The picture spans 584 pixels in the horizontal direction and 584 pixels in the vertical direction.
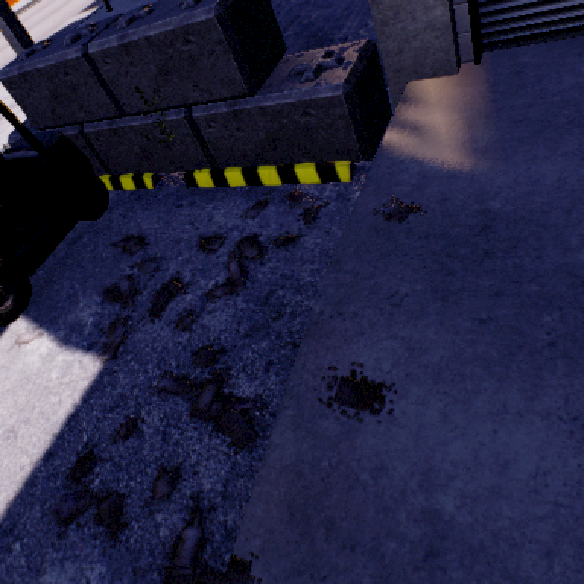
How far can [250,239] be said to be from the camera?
4.85 metres

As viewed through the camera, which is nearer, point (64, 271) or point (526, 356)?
point (526, 356)

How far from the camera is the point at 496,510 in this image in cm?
258

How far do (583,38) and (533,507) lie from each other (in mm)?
4129

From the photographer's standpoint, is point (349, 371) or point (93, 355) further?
point (93, 355)

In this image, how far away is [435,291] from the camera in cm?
327

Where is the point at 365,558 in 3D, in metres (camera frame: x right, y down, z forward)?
(0.34, 1.30, 2.67)

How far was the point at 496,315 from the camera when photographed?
3038 millimetres

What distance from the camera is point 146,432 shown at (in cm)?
375

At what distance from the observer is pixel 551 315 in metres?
2.93

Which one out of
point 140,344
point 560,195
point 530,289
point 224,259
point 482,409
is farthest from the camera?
point 224,259

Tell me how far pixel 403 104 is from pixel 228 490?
3802 millimetres

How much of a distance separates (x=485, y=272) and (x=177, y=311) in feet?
8.66

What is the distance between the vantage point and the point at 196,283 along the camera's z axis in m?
4.67

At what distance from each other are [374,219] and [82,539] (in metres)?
3.08

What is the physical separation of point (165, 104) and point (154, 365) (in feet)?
10.2

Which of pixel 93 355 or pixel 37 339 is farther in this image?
pixel 37 339

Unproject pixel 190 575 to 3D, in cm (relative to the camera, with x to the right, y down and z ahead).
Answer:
(-62, 163, 302)

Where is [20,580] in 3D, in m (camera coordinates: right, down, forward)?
(-1.83, 1.91, 3.32)

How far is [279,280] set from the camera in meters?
4.34

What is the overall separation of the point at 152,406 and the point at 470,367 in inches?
92.8

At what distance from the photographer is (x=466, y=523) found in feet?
8.51

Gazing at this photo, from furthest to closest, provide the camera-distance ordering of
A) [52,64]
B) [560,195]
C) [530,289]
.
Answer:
[52,64] > [560,195] > [530,289]
